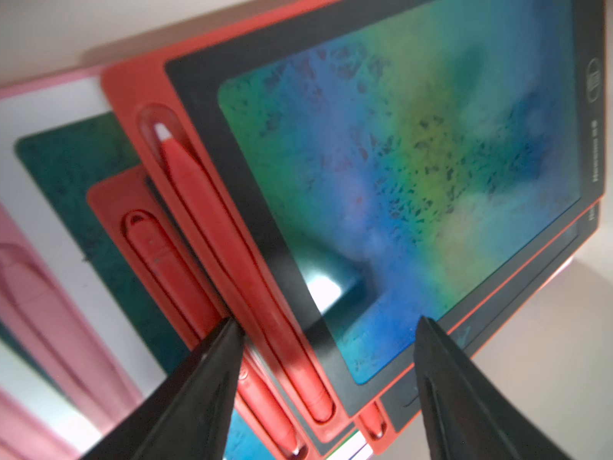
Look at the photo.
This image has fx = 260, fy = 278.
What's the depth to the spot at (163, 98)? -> 7.3 centimeters
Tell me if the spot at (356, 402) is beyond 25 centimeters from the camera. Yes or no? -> no
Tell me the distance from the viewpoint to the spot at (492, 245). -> 12.9 centimeters
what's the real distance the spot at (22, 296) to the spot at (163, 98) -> 6.8 centimeters
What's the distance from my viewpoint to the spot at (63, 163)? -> 7.7 centimeters
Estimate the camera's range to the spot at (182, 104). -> 7.5 centimeters
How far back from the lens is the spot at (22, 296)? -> 8.0 centimeters
